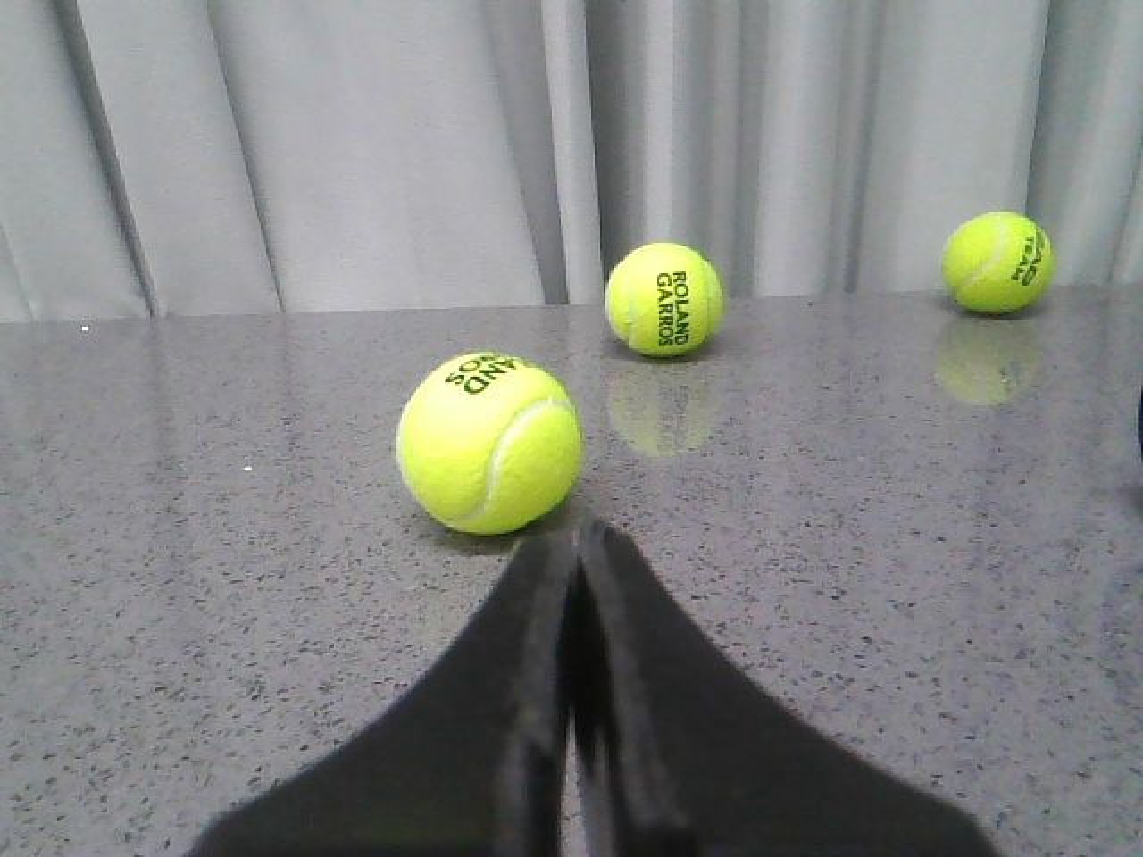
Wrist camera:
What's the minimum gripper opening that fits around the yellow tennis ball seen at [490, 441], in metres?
0.067
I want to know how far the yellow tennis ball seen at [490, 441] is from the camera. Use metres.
0.301
